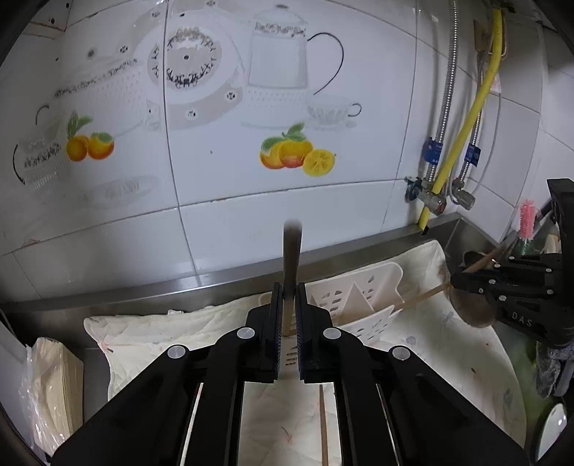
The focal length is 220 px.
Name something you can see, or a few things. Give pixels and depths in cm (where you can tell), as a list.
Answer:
- chopstick (291, 252)
- tiled wall (221, 201): 25.5 cm
- steel table (214, 289): 28.8 cm

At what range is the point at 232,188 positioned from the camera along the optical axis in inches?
9.89

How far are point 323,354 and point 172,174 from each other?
0.224 m

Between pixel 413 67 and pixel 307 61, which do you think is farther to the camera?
pixel 413 67

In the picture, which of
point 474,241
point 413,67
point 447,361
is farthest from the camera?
point 474,241

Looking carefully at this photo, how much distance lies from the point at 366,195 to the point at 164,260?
0.313 meters

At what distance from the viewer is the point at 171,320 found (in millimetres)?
262

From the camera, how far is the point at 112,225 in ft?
0.692

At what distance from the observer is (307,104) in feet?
0.732

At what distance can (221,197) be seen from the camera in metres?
0.252

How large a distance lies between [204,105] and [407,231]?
0.423 metres

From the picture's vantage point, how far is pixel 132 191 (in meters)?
0.202

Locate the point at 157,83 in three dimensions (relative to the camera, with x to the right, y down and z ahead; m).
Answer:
(-0.124, -0.143, 0.152)

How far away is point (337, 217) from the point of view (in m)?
0.339

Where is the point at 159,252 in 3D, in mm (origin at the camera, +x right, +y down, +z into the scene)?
(-166, 25, 258)

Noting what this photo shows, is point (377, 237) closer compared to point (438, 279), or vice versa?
point (377, 237)

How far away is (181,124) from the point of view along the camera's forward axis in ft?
0.615

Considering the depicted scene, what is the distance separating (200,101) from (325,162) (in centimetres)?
17.0
